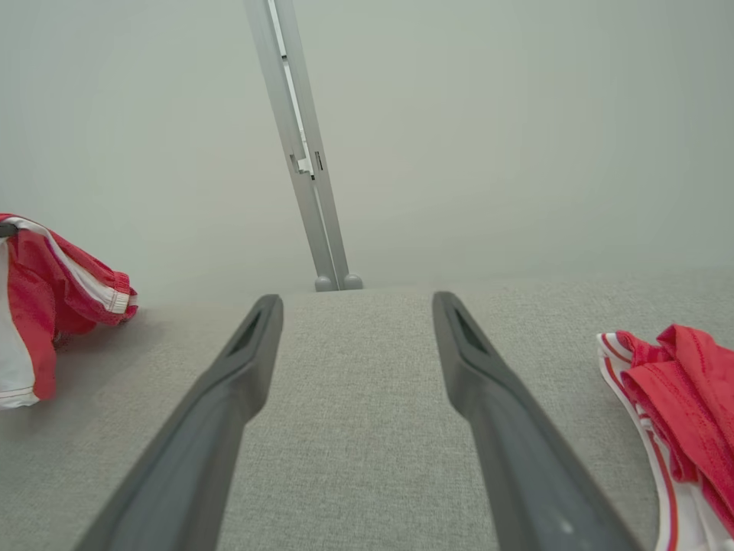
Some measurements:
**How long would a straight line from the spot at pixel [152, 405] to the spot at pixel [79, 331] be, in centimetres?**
approx 19.6 centimetres

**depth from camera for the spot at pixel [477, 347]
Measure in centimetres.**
9.2 centimetres.

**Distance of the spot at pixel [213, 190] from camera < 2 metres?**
yes

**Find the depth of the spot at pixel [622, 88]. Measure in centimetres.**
I'd estimate 59.0 centimetres.

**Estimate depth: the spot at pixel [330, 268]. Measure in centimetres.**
It's about 83.0 centimetres away.

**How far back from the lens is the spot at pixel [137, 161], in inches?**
The depth is 30.7 inches.

